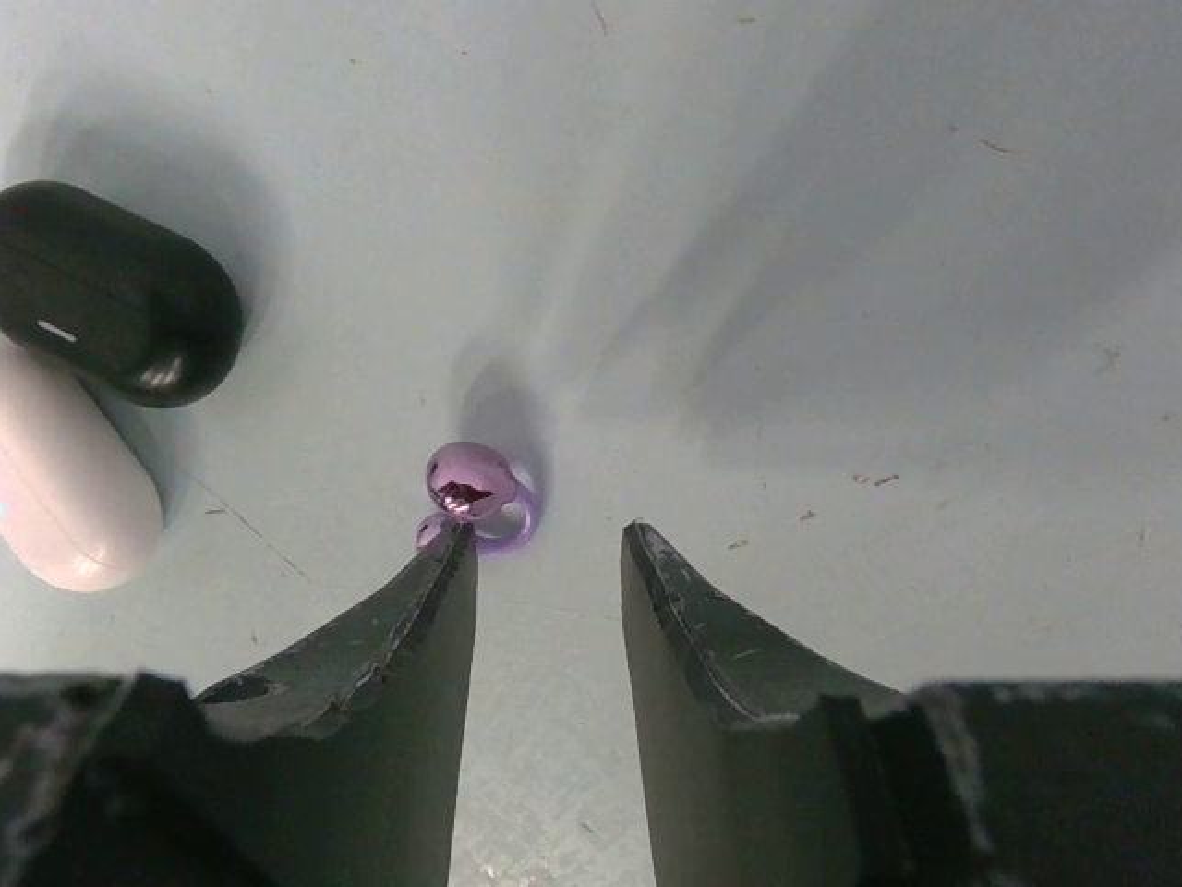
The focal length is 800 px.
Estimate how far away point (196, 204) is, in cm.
18.0
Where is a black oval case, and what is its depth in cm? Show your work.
Location: (106, 294)
Edge pixels: (68, 363), (141, 216)
Size in the image = √((141 − 68)² + (363 − 216)²) = 164 px
Physical size ≈ 3.6 cm
Distance from the camera = focal length × physical size ÷ size in the image = 800 × 3.6 ÷ 164 = 17.6 cm
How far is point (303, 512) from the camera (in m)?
0.192
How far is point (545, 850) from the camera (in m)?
0.197
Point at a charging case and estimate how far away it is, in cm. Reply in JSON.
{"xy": [52, 475], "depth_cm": 18.3}
